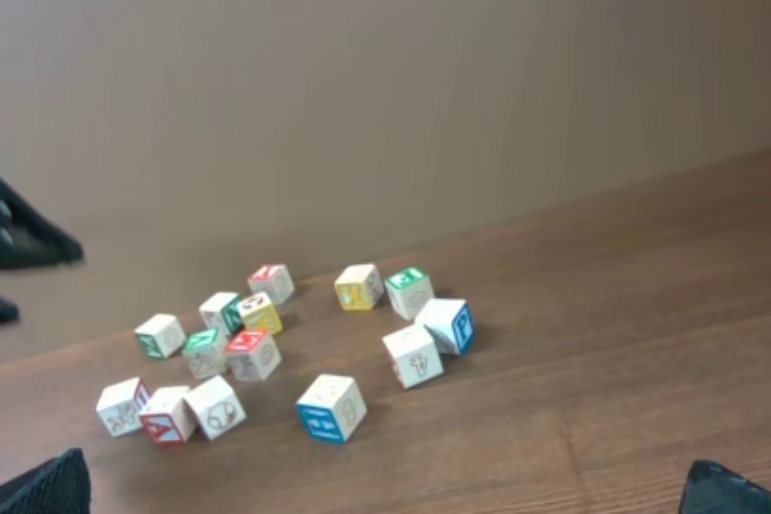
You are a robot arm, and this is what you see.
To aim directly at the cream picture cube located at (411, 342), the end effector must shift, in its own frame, down.
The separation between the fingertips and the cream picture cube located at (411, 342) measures 0.330 m.
